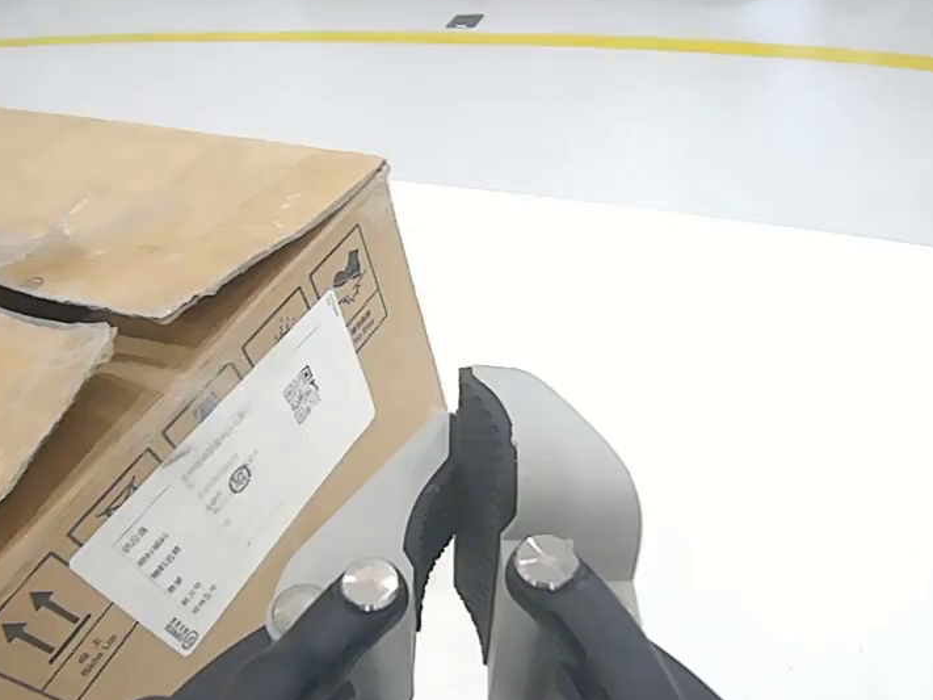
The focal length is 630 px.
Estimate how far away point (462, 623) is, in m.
0.301
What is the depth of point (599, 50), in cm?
194.1
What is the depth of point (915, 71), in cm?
164.1
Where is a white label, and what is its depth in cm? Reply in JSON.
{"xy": [206, 516], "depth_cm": 21.0}
